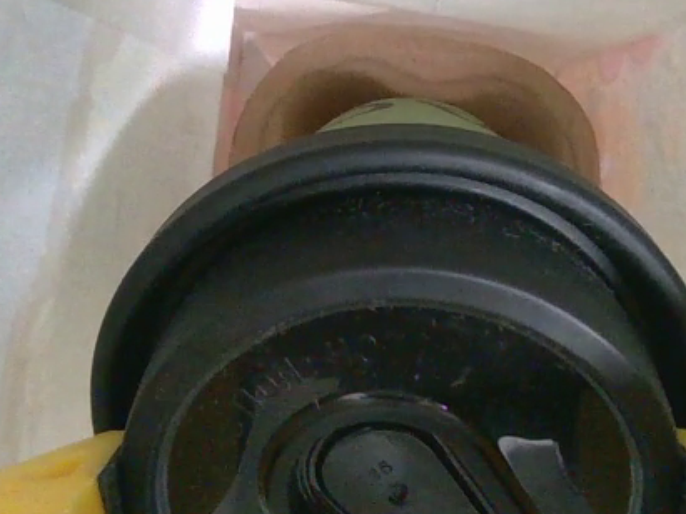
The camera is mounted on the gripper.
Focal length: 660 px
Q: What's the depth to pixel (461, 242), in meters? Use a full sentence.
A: The depth of pixel (461, 242) is 0.077 m.
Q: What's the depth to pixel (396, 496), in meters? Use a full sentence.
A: The depth of pixel (396, 496) is 0.085 m.
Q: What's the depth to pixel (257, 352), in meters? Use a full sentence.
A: The depth of pixel (257, 352) is 0.080 m.
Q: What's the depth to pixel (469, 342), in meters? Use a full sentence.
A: The depth of pixel (469, 342) is 0.077 m.
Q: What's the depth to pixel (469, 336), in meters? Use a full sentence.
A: The depth of pixel (469, 336) is 0.077 m.
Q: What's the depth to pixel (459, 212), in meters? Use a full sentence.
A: The depth of pixel (459, 212) is 0.083 m.
